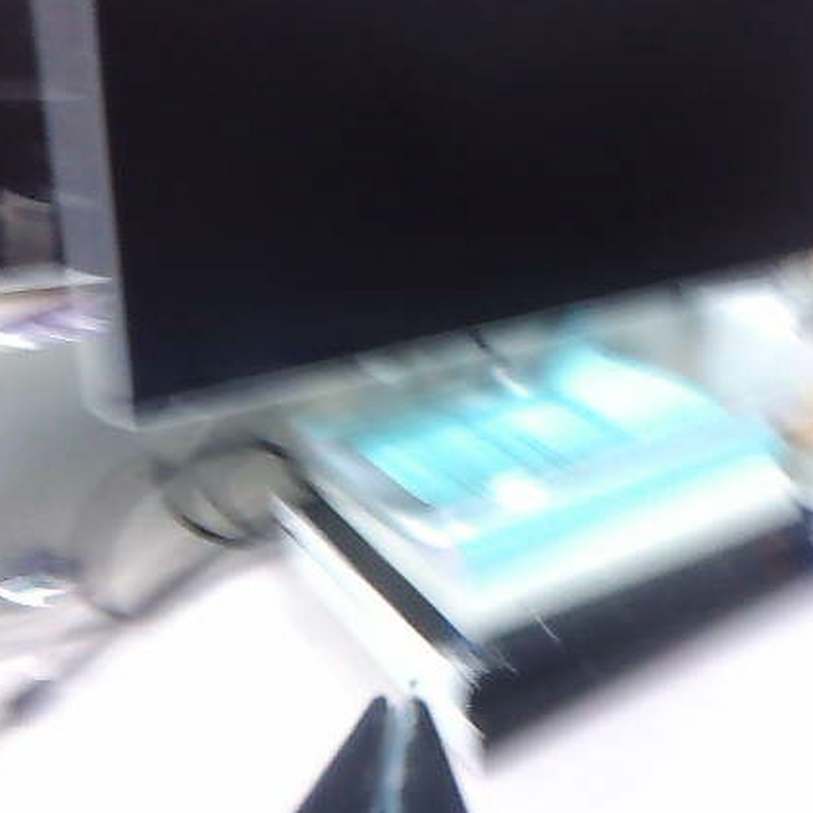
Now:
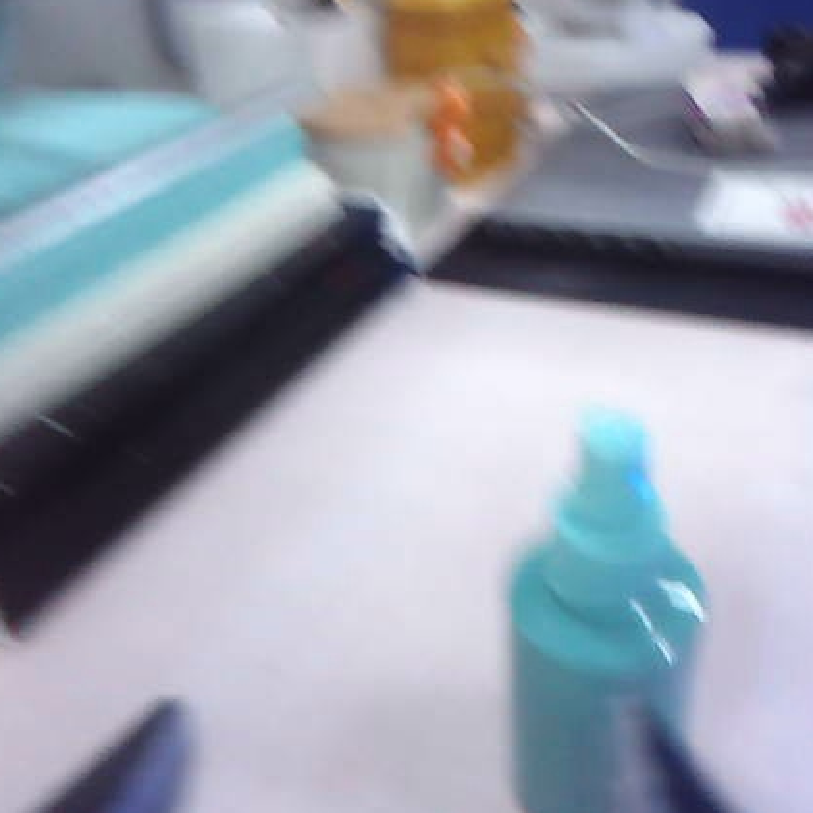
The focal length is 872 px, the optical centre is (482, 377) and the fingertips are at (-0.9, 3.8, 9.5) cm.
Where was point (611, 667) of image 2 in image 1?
out of view
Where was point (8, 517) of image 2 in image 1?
[507, 686]
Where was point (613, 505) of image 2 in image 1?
out of view
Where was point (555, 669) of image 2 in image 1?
out of view
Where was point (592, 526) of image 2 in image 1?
out of view
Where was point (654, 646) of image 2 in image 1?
out of view
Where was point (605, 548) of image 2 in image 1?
out of view
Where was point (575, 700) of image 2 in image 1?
out of view
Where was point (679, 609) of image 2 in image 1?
out of view
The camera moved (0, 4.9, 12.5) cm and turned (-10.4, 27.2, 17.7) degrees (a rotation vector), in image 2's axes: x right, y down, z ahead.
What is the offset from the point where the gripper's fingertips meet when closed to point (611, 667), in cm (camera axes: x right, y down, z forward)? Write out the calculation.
In image 1: out of view, so can't triangulate
Estimated depth ≈ 19.1 cm
Right of the camera = (x - centre x) · depth / focal length = (611 - 482) · 19.1 / 872 = 2.8 cm
Down from the camera = (y - centre y) · depth / focal length = (667 - 377) · 19.1 / 872 = 6.4 cm
Offset = (right, down, depth) - fingertips = (2.8, 6.4, 19.1) - (-0.9, 3.8, 9.5) = (3.7, 2.6, 9.6) cm
Would closing now pinch that exact spot? no
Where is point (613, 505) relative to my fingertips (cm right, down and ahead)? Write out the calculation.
In image 1: out of view, so can't triangulate
Estimated depth ≈ 18.6 cm
Right of the camera = (x - centre x) · depth / focal length = (613 - 482) · 18.6 / 872 = 2.8 cm
Down from the camera = (y - centre y) · depth / focal length = (505 - 377) · 18.6 / 872 = 2.7 cm
Offset = (right, down, depth) - fingertips = (2.8, 2.7, 18.6) - (-0.9, 3.8, 9.5) = (3.7, -1.1, 9.1) cm
Would closing now pinch that exact spot? no
